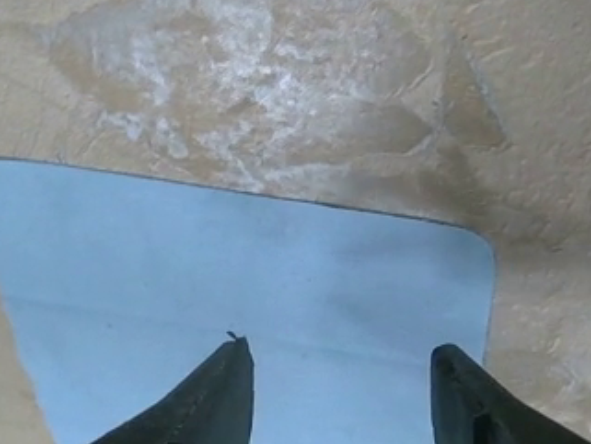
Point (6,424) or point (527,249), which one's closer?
Point (527,249)

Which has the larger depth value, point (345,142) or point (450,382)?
Point (345,142)

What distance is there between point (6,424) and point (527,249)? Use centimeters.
Approx. 19.0 centimeters

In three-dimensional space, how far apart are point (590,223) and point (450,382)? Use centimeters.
Approx. 4.7 centimeters

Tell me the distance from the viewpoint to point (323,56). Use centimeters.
Approx. 14.4 centimeters

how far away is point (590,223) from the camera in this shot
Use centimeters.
Approx. 14.4 centimeters

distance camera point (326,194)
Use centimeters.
Approx. 16.0 centimeters

